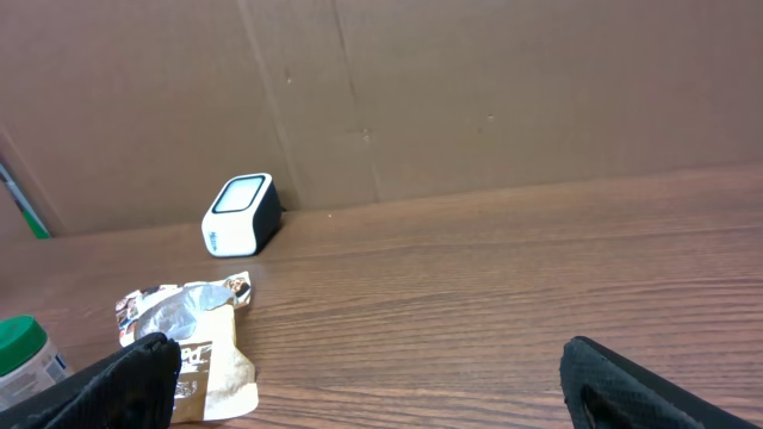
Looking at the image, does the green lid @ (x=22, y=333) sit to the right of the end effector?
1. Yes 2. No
2
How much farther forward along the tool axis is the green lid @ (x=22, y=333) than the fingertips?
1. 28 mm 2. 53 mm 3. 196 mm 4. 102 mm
3
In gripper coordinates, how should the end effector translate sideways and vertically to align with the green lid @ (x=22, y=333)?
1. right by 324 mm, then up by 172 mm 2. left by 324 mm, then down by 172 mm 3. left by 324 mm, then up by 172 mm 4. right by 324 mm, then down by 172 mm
2
